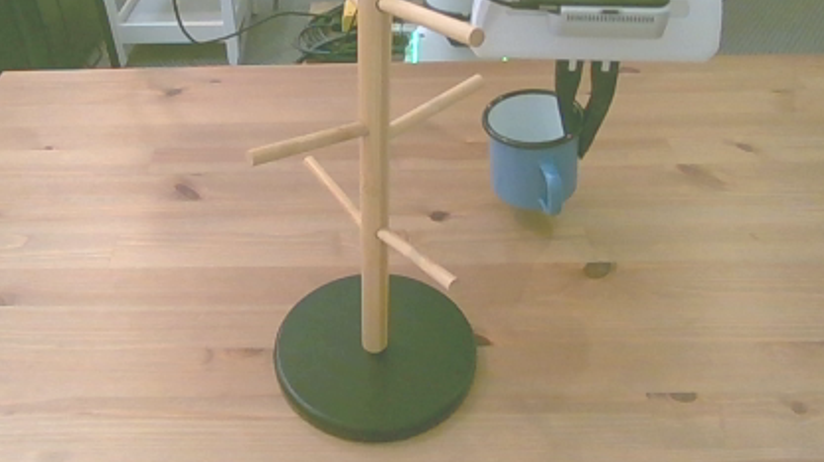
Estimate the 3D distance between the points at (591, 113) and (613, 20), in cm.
8.9
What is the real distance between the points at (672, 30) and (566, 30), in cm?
8.3
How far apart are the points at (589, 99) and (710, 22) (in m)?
0.112
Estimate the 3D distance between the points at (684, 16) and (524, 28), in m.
0.124
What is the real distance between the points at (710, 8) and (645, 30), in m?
0.050
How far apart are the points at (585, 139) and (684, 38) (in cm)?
12.0
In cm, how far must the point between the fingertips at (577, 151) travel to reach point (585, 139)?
2.2
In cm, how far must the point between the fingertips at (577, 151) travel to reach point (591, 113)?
4.6
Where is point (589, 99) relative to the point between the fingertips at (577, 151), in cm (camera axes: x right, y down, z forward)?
-0.1, -4.6, -3.8
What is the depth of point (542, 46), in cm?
64.2
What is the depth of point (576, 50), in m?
0.639
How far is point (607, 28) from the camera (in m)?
0.627
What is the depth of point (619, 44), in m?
0.632
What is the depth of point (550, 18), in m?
0.630
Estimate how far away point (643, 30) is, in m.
0.624
